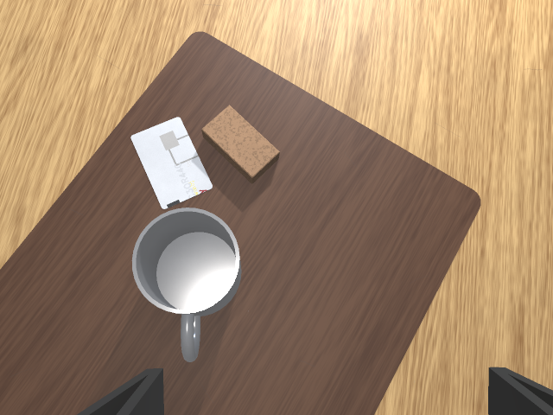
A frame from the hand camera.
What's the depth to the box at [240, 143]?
Around 439 mm.

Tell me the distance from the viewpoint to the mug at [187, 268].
Looks like 420 mm.

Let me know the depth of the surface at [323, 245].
Approximately 438 mm.

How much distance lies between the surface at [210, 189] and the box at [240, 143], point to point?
Somewhere around 55 mm.

